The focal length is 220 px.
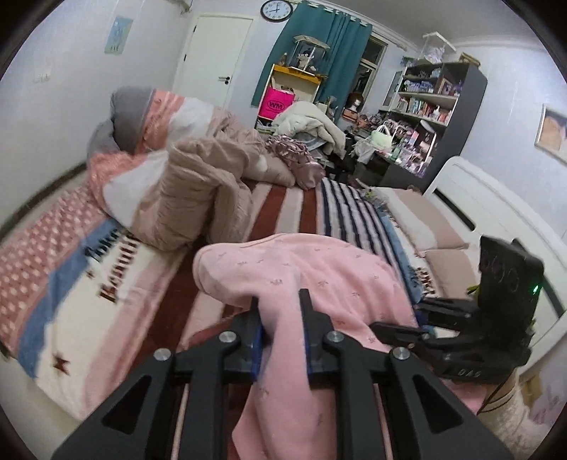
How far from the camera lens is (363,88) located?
2.343m

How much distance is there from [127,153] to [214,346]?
0.788 metres

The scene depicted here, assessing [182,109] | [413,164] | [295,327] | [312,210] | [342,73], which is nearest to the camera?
[295,327]

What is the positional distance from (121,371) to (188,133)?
0.746 meters

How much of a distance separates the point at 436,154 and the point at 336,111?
1.592 meters

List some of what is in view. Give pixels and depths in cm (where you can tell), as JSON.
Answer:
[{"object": "window", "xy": [372, 61]}, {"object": "small blue poster", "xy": [118, 34]}, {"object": "teal curtain", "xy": [341, 56]}, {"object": "striped blanket", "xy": [283, 209], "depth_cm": 84.6}, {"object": "white headboard", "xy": [471, 197]}, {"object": "white door", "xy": [216, 58], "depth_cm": 209.6}]

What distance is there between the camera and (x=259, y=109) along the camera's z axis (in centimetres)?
233.1

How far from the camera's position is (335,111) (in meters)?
2.424

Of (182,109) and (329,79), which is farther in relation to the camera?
(329,79)

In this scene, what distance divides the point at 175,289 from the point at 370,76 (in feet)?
10.911

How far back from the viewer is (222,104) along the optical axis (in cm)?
251.3

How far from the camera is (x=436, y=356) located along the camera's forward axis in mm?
105

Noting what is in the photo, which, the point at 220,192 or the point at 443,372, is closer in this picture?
the point at 443,372

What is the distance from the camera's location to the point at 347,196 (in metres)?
1.233

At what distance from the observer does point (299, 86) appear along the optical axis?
7.291 ft

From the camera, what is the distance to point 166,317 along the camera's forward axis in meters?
0.356

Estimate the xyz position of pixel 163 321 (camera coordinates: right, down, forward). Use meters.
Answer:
(-0.224, 0.156, 0.348)

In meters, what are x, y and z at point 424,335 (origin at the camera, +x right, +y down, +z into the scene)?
(0.110, 0.074, 0.129)
